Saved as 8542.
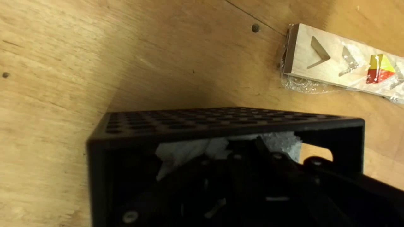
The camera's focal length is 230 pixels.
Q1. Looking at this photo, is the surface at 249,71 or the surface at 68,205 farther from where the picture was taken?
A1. The surface at 249,71.

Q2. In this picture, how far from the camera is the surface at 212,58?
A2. 0.232 m.

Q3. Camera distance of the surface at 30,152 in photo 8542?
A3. 0.185 m.

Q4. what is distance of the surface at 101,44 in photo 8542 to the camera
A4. 0.196 m.

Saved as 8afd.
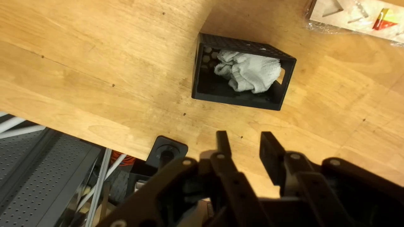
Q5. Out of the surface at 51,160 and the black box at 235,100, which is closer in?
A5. The black box at 235,100.

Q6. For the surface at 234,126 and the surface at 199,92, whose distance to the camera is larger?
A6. The surface at 234,126.

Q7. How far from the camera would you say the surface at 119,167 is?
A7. 1.618 m.

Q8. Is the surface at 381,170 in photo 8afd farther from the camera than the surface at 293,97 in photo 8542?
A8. Yes.

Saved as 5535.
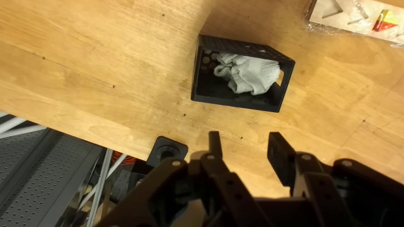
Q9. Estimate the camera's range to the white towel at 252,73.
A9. 0.364 m.

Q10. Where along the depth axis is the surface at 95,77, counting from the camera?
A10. 0.453 m.

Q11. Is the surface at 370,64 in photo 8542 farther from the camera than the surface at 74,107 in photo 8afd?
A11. No.

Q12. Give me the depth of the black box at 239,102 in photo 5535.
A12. 0.353 m.

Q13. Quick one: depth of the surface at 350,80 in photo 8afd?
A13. 0.470 m.

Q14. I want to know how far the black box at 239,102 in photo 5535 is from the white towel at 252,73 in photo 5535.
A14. 0.053 m.

